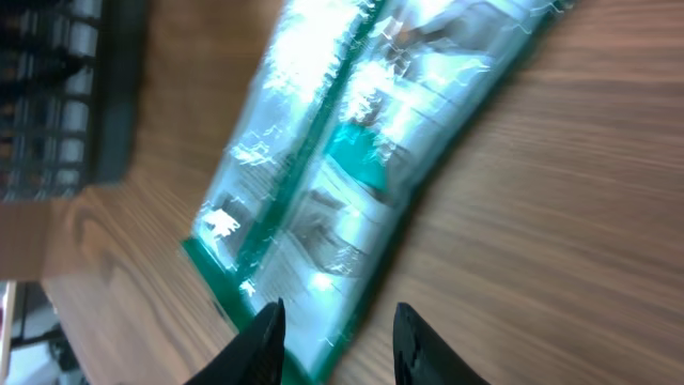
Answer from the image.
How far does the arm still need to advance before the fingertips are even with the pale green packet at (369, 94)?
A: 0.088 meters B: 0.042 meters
A: 0.088 meters
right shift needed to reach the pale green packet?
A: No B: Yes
B: Yes
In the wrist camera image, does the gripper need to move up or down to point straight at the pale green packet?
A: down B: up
B: up
